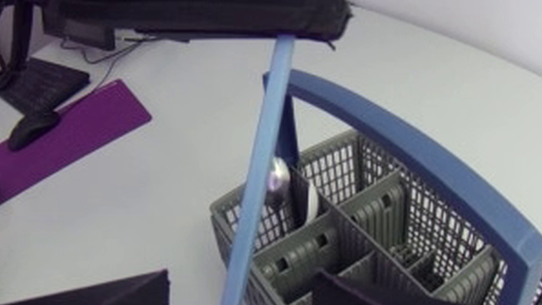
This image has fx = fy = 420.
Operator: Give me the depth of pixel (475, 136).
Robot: 19.7 in
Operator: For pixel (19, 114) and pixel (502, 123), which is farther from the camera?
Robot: Pixel (19, 114)
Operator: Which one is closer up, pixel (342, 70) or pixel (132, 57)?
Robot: Pixel (342, 70)
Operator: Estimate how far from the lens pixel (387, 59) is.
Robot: 27.6 in
